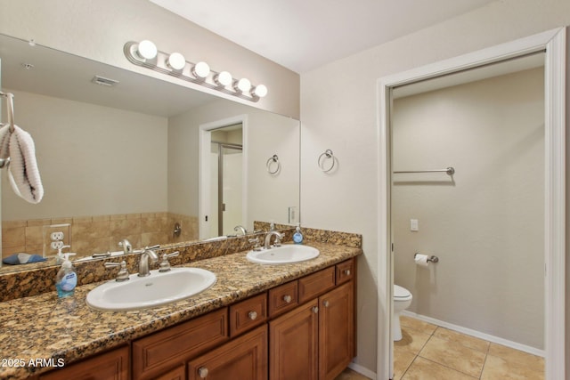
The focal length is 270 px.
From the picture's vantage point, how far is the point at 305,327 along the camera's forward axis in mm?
1539

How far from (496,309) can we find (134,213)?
2.90m

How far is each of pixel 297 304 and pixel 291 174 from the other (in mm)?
1137

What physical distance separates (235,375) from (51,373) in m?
0.68

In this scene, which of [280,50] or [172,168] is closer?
[172,168]

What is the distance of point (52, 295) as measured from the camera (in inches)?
43.3

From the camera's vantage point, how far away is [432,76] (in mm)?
1705

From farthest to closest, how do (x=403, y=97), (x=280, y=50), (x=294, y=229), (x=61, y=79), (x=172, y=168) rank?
(x=403, y=97) > (x=294, y=229) > (x=280, y=50) > (x=172, y=168) > (x=61, y=79)

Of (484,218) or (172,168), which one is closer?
(172,168)

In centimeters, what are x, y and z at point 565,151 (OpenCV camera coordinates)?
(133, -18, 130)

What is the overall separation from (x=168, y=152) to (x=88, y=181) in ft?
1.42

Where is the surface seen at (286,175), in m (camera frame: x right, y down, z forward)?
(0.01, -0.12, 2.33)

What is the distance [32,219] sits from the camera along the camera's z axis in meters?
1.18

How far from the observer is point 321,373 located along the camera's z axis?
5.41ft

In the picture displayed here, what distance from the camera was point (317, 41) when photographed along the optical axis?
6.11 ft

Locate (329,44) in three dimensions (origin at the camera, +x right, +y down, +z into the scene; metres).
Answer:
(0.31, -1.01, 1.91)

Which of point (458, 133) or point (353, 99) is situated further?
point (458, 133)

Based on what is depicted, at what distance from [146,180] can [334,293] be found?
1.33m

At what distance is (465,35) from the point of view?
5.15ft

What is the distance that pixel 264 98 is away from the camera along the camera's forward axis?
83.4 inches

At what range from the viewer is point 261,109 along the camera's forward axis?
6.90ft

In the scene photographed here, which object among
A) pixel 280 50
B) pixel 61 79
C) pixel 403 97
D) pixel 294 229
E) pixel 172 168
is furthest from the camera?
pixel 403 97

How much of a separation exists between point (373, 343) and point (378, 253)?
64 cm
